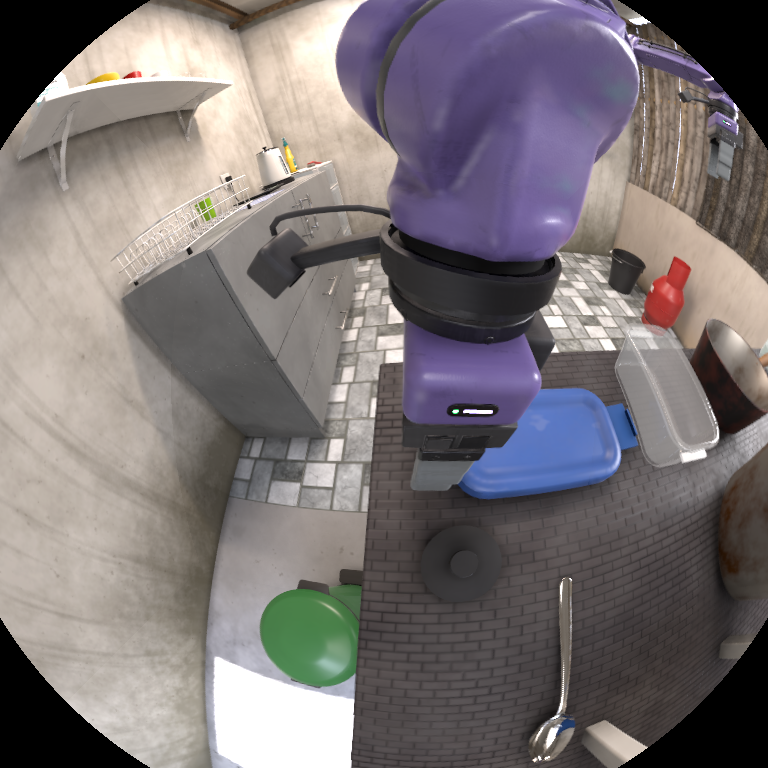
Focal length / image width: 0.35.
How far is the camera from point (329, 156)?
1.384m

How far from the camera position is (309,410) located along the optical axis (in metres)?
0.945

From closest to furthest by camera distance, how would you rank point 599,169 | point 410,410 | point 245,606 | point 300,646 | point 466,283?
point 466,283 < point 410,410 < point 300,646 < point 245,606 < point 599,169

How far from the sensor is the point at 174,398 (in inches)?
30.47

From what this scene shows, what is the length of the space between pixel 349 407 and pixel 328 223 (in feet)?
3.047

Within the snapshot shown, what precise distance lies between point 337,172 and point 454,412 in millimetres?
2079

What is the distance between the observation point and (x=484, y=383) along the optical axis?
0.269 feet

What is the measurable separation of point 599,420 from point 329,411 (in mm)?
1090

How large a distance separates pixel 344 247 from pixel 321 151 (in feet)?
6.678

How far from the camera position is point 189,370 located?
31.34 inches

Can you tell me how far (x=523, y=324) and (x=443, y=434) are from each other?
0.053 metres

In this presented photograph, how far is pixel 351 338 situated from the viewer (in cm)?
147.4

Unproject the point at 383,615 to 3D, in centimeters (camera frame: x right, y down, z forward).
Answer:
(0.0, 18.0, 15.7)

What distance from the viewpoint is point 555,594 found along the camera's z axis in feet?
0.449

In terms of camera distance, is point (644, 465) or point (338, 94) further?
point (338, 94)

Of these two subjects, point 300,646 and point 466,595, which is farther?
point 300,646

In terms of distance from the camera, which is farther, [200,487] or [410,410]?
[200,487]

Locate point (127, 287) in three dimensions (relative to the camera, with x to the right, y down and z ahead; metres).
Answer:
(-0.820, -0.308, 0.549)

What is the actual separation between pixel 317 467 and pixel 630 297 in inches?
90.56

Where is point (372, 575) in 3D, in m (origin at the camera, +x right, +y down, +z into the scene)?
(-0.009, 0.154, 0.180)

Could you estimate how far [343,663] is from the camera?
1.068 ft

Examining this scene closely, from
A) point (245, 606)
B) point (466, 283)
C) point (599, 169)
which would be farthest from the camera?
point (599, 169)

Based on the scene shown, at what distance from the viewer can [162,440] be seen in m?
0.698
